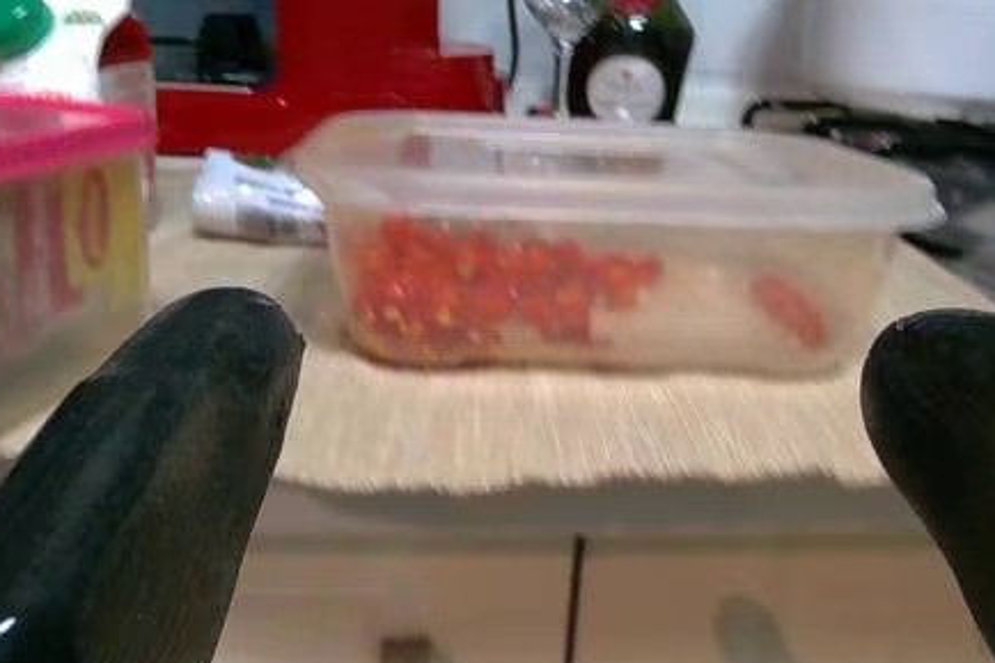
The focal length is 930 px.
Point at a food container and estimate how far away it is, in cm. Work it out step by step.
Location: (489, 239)
Edge pixels: (331, 237), (888, 251)
Span in pixels = sqrt((888 - 331)^2 + (251 - 237)^2) = 557 px
True span ≈ 15.7 cm
Distance = focal length * true span / span in pixels = 930 * 15.7 / 557 = 26.2 cm
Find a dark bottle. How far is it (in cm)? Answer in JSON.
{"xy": [627, 69], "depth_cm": 67.8}
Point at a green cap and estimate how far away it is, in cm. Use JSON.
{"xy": [5, 17], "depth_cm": 32.3}
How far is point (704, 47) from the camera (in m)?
0.798
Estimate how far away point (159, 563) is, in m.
0.066
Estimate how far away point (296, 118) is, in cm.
57.0
